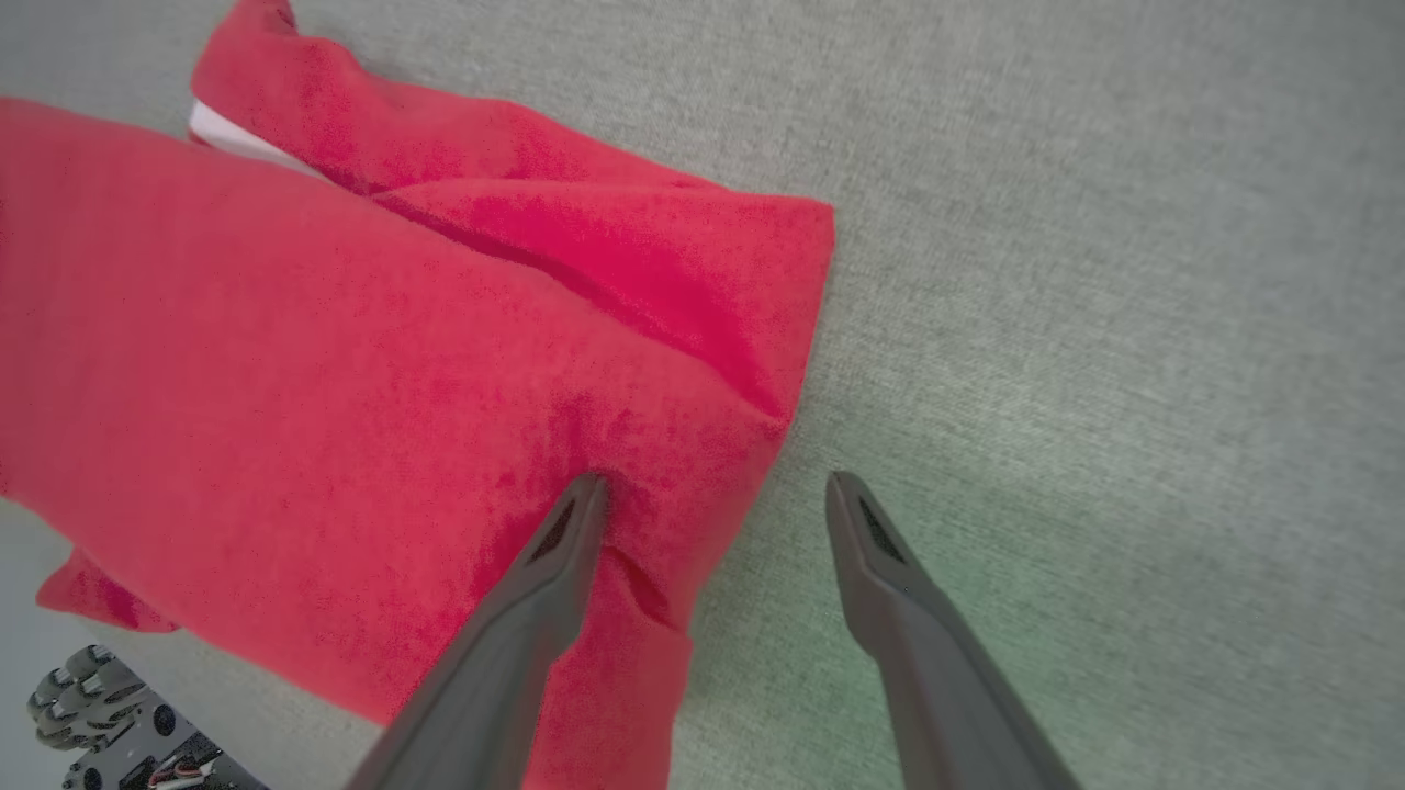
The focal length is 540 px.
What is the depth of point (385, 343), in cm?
11.0
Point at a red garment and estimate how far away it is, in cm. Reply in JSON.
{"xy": [329, 384], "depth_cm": 11.1}
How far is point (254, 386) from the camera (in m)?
0.113
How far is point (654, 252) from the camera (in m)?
0.120
